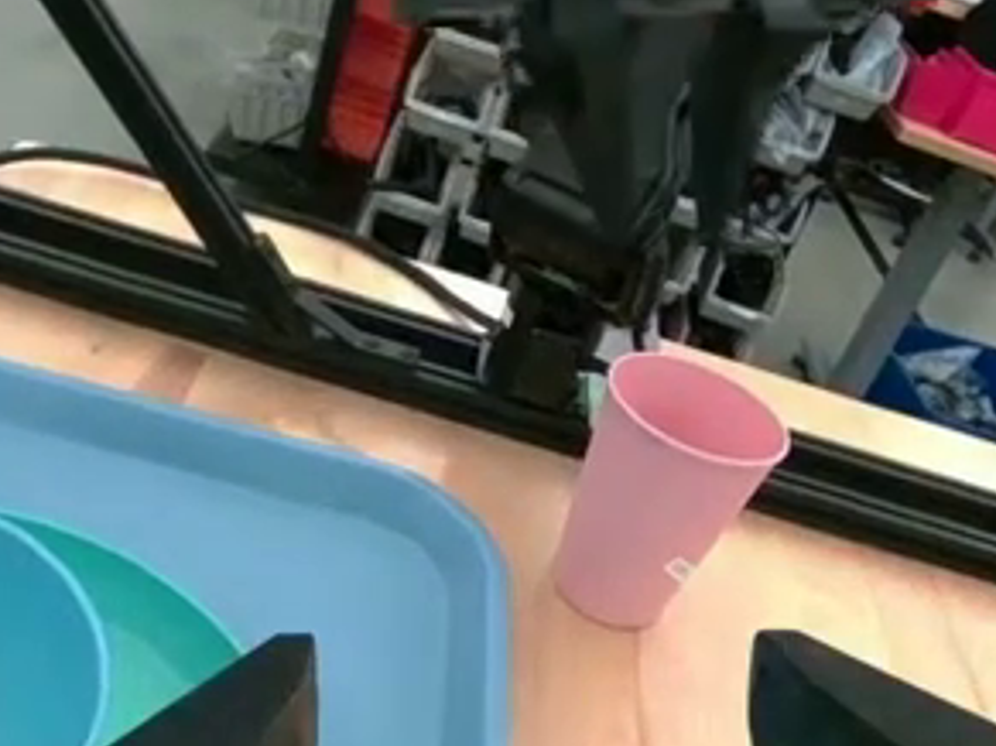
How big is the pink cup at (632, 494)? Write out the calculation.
Actual size ≈ 12.2 cm
Edge pixels: (560, 589), (725, 375)
Size in the image = √((725 − 560)² + (589 − 375)²) = 270 px
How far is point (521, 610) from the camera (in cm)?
49.8
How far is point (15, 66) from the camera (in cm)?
296.6
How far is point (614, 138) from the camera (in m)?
0.369
